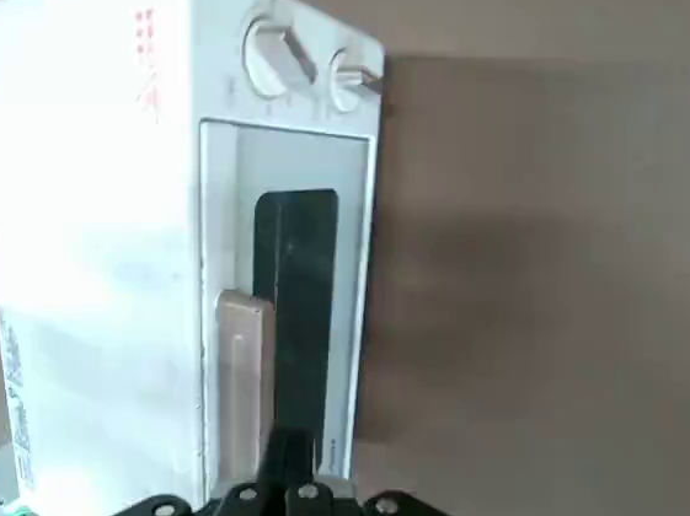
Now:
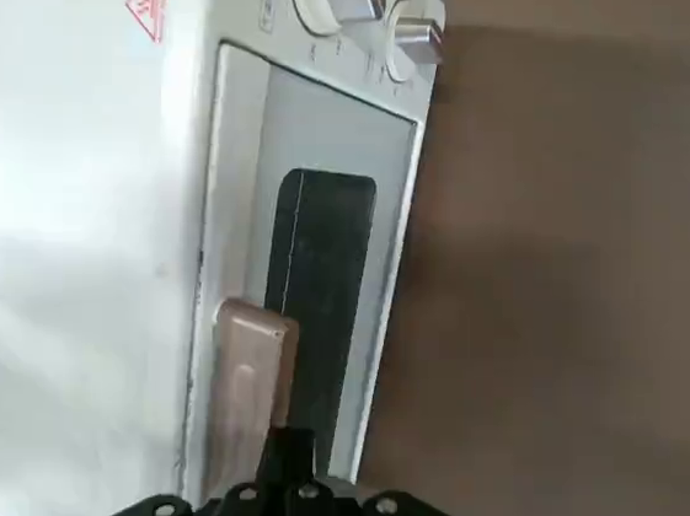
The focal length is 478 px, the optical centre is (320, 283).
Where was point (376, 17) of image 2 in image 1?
[311, 82]
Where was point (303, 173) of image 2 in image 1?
[275, 195]
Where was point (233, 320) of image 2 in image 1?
[227, 304]
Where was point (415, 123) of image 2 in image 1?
[367, 139]
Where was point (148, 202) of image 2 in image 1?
[163, 229]
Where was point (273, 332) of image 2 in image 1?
[255, 311]
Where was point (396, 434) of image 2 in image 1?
[382, 392]
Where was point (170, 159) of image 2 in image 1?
[175, 200]
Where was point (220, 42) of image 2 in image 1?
[200, 121]
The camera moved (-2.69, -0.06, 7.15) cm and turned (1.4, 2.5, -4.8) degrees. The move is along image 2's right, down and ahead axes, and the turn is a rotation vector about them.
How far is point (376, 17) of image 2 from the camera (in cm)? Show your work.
In image 1: (311, 82)
Lens distortion: small
Corrected for the turn = (311, 82) rotated by (-1.4, -2.5, 4.8) degrees = (307, 94)
Parallax in y = 94 - 17 = 77 px
Pixels from centre = 94 - 283 = -189 px
Depth = (focal length * move down - pixels from centre * move ahead) / parallax = (478 * (-0.06) - (-189) * 7.15) / 77 = (-28.68 - (-1351.35)) / 77 = 1322.67 / 77 = 17.2 cm
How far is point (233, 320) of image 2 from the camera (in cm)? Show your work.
In image 1: (227, 304)
Lens distortion: small
Corrected for the turn = (227, 304) rotated by (-1.4, -2.5, 4.8) degrees = (203, 307)
Parallax in x = 203 - 233 = -30 px
Pixels from centre = 203 - 320 = -117 px
Depth = (focal length * move right - pixels from centre * move ahead) / parallax = (478 * (-2.69) - (-117) * 7.15) / (-30) = (-1285.82 - (-836.55)) / (-30) = -449.27 / (-30) = 15.0 cm
